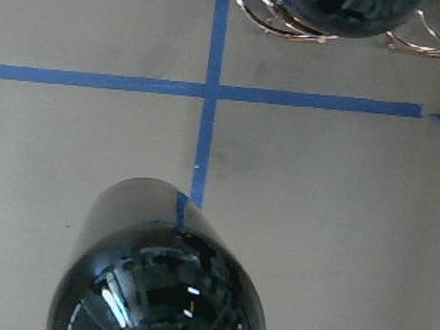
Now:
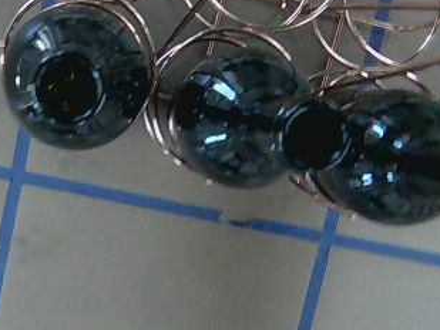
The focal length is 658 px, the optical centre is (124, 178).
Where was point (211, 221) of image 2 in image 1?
[412, 117]
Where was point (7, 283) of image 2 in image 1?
[207, 202]
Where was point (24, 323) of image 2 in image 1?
[227, 241]
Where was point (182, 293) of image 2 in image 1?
[385, 195]
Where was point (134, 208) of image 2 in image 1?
[332, 112]
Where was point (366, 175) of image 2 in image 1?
out of view
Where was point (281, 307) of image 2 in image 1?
out of view
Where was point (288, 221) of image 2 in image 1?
out of view
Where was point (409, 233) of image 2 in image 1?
out of view
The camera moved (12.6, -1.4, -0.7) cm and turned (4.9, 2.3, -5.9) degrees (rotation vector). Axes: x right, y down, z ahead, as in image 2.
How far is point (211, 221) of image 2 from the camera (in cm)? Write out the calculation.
Same point in image 1: (412, 117)
Lens distortion: small
With the camera's turn undone = (412, 117) rotated by (-4.9, -2.3, 5.9) degrees = (382, 202)
Disparity in x = 382 − 211 = 171 px
Pixels from centre = 382 − 124 = 258 px
Depth = (focal length × move right − pixels from centre × move ahead) ÷ disparity = (658 × 12.6 − 258 × (-0.7)) ÷ 171 = (8290.8 − (-180.6)) ÷ 171 = 8471.4 ÷ 171 = 49.5 cm
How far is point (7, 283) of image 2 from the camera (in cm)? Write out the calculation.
Same point in image 1: (207, 202)
Lens distortion: small
With the camera's turn undone = (207, 202) rotated by (-4.9, -2.3, 5.9) degrees = (175, 265)
Disparity in x = 175 − 7 = 168 px
Pixels from centre = 175 − 124 = 51 px
Depth = (focal length × move right − pixels from centre × move ahead) ÷ disparity = (658 × 12.6 − 51 × (-0.7)) ÷ 168 = (8290.8 − (-35.7)) ÷ 168 = 8326.5 ÷ 168 = 49.6 cm
